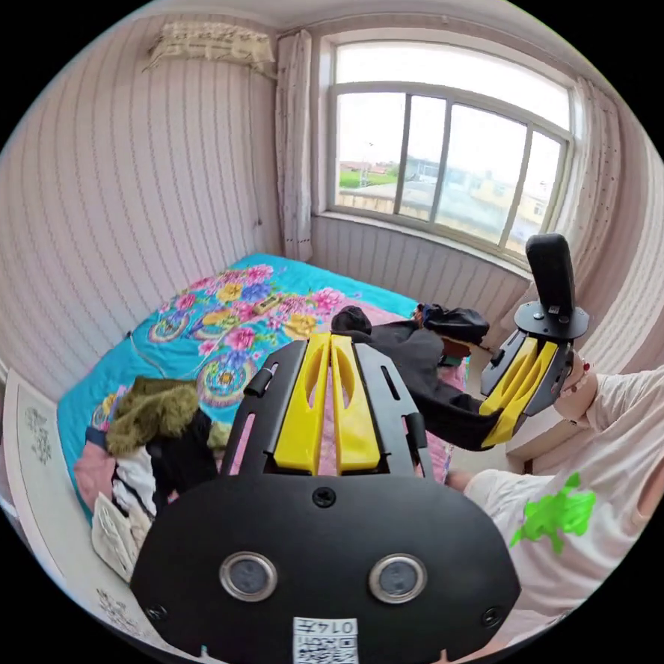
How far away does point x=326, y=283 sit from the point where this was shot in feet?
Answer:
about 5.0 feet
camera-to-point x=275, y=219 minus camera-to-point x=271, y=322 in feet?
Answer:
about 2.3 feet
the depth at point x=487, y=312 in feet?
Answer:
about 5.3 feet
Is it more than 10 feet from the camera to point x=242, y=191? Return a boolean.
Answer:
false
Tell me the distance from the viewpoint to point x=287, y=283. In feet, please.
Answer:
about 4.9 feet
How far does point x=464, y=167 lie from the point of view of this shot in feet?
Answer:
about 3.8 feet
